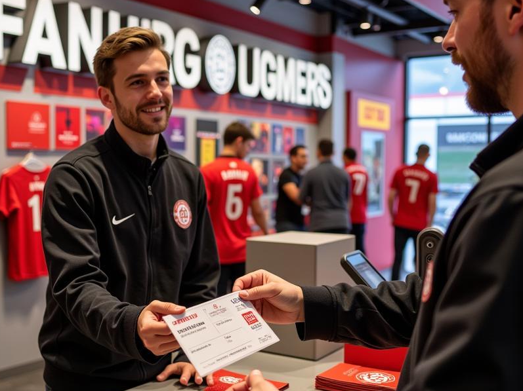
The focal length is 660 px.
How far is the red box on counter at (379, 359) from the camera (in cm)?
203.5
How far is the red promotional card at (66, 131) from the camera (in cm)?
535.9
